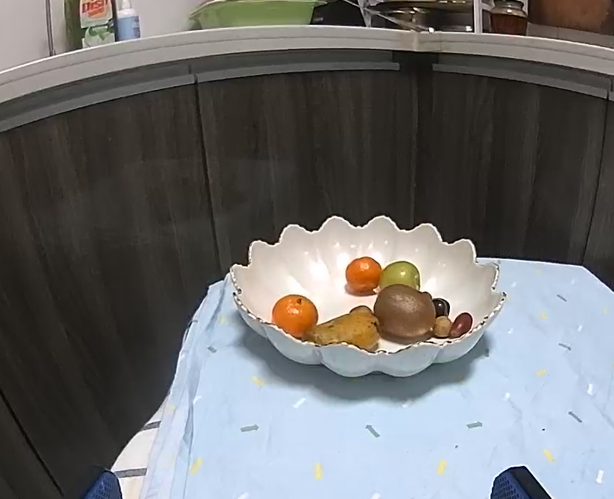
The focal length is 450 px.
I need the depth offset of the surface at 487,110 relative to the surface at 265,454, please. Answer in cm. 39.4
I need the depth offset of the surface at 520,159 relative to the surface at 138,203, please. Answer in cm. 9.2
I need the depth offset of the surface at 89,416 relative to the surface at 359,356, please. Answer in cm. 28.6
Estimate how far from the lens the surface at 71,377 is. Answer in cm. 60.2
The surface at 487,110 to the surface at 71,377, how far? Answer in cm. 80.4
